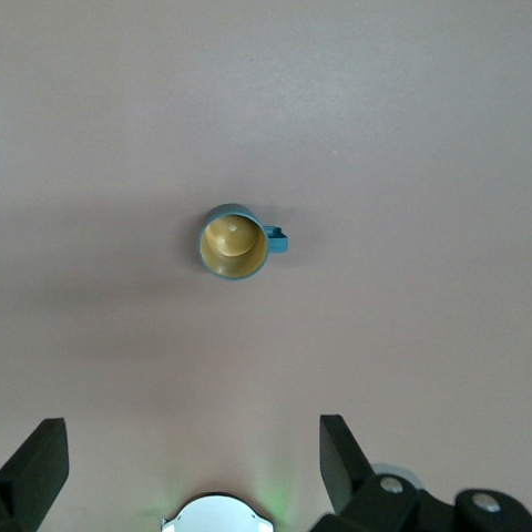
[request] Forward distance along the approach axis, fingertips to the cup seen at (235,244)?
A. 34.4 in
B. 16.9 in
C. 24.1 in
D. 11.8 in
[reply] B.
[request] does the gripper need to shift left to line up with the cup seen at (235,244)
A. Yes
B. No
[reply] B.
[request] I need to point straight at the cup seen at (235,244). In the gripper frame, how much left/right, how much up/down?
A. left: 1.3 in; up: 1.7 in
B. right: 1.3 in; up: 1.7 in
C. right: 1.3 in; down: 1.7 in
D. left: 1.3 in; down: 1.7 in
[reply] B.
